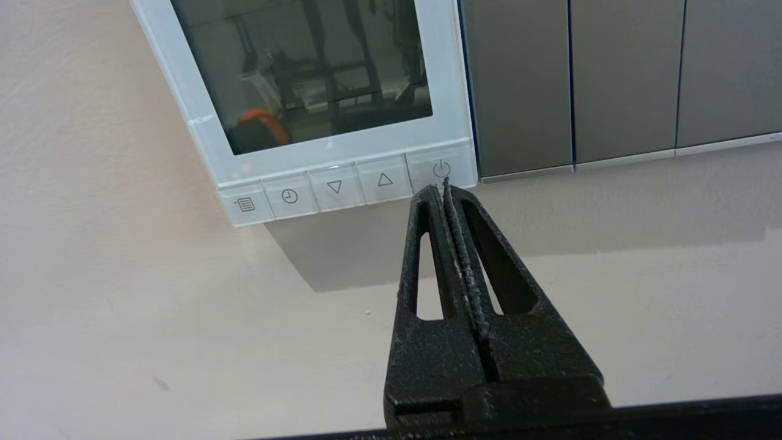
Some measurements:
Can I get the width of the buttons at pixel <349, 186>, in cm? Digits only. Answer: 1.5
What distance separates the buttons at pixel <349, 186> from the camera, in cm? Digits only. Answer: 12.4
